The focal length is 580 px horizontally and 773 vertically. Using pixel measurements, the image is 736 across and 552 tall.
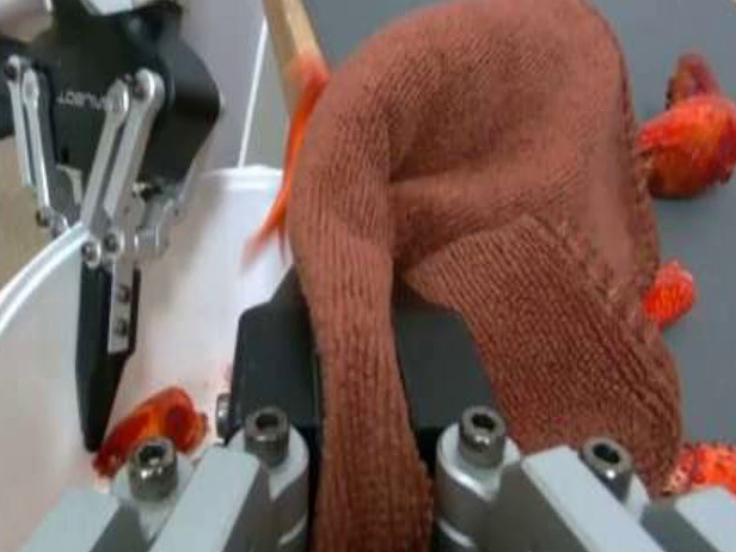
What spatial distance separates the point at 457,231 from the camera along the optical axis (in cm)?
13.2

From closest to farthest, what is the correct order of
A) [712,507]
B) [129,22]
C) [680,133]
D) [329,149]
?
[712,507] → [329,149] → [129,22] → [680,133]

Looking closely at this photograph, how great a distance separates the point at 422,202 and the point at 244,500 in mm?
70

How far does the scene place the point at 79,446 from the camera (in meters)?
0.217

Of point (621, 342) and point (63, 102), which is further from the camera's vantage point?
point (63, 102)

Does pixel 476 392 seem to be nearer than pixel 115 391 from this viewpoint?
Yes

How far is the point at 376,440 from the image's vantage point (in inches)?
3.63

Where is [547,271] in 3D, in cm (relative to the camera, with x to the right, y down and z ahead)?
(3.8, -0.1, 13.2)

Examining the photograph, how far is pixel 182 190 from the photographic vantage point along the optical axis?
219 millimetres

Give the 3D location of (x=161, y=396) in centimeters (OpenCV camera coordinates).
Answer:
(-9.2, 4.0, 25.0)

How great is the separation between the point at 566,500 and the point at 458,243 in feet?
0.211

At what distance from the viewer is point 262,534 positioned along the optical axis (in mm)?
79

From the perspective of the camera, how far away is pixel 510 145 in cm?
14.1

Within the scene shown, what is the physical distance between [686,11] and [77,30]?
1.479ft

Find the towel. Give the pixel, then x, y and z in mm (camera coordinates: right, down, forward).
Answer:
(482, 203), at (24, -12, 133)

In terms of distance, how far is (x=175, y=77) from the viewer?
0.190m

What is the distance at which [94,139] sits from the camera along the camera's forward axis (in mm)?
201

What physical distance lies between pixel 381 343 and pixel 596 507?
0.038 m
